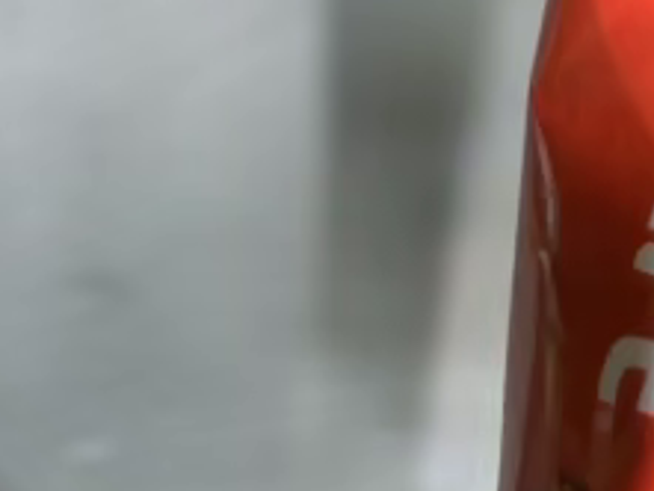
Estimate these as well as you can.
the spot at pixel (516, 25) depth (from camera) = 7.0 in
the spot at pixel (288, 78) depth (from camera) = 6.6 in
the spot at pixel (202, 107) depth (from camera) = 6.5 in
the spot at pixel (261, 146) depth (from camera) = 6.6 in
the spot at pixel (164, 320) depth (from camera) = 6.7 in
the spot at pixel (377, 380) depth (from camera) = 7.1 in
